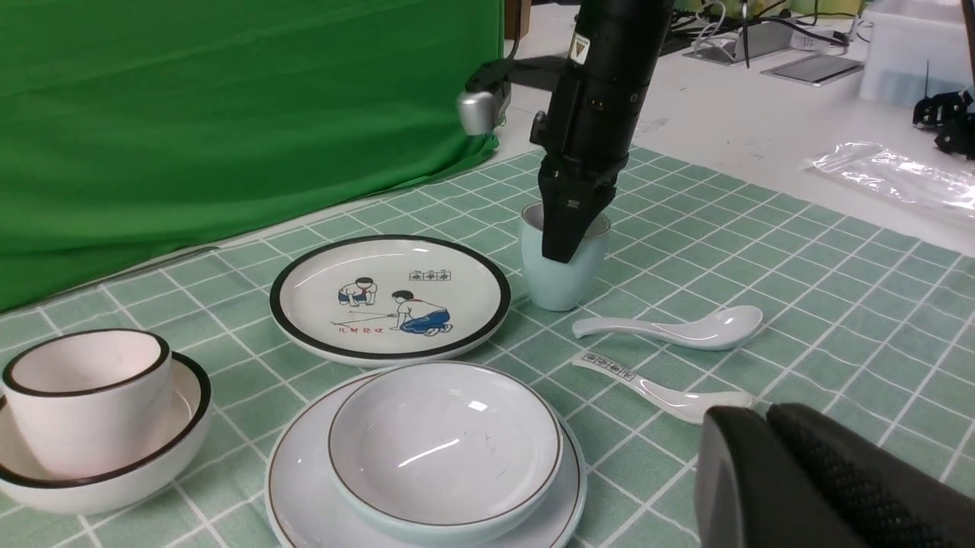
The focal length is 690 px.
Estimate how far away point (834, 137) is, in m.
1.049
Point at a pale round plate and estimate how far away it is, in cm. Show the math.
Position in the image: (387, 299)
Edge pixels: (273, 312), (509, 287)
Size in pixels = √((509 - 273)² + (312 - 287)²) = 237 px
Physical size ≈ 18.7 cm
Distance from the camera = focal length × physical size / size in pixels = 690 × 18.7 / 237 = 54.4 cm
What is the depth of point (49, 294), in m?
0.563
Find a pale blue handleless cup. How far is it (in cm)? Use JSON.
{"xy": [560, 280], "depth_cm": 56.1}
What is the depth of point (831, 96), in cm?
126.4
